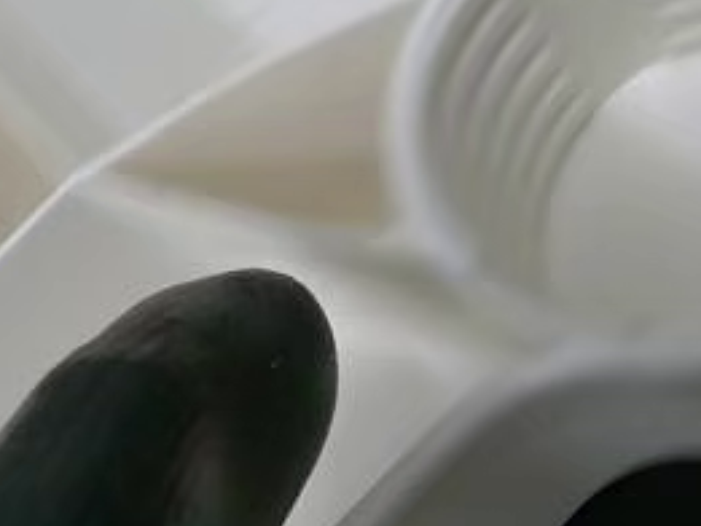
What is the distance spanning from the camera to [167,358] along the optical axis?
7.7 centimetres

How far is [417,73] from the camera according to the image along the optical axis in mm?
120

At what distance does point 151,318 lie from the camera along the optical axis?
0.09 m

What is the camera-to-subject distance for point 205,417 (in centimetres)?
7.7

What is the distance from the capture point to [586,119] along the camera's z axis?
0.13 meters

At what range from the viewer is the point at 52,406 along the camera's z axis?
0.07 metres

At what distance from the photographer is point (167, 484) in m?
0.07

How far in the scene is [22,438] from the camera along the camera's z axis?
2.79 inches

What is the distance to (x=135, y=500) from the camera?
2.71 inches
